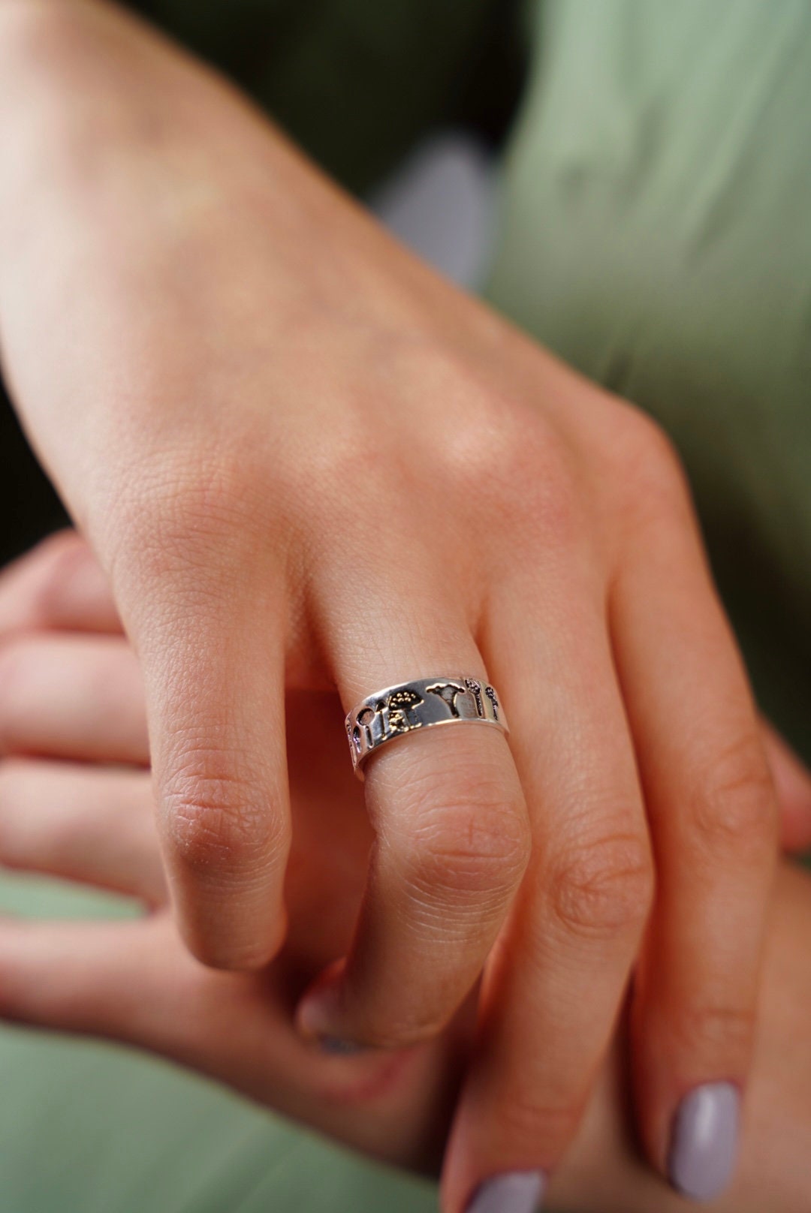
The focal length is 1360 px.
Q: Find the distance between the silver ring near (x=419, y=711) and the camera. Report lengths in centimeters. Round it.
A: about 16 centimetres
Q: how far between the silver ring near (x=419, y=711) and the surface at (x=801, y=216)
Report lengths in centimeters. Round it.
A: about 12 centimetres
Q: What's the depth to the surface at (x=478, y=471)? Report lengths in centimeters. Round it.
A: about 18 centimetres
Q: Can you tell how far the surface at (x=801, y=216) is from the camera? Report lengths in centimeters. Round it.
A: about 23 centimetres
